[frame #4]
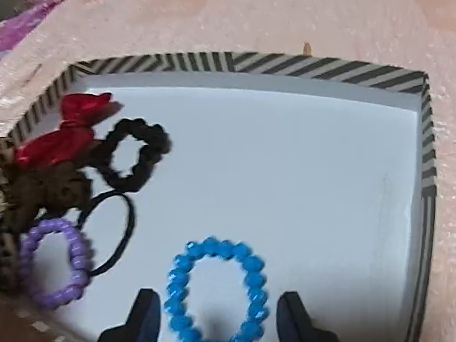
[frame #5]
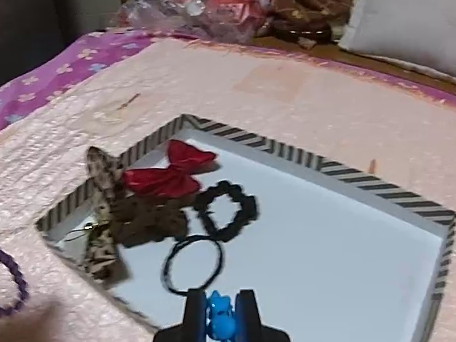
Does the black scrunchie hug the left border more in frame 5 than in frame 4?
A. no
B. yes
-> A
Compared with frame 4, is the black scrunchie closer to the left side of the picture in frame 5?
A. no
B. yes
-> A
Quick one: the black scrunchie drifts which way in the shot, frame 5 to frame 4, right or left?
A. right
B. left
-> B
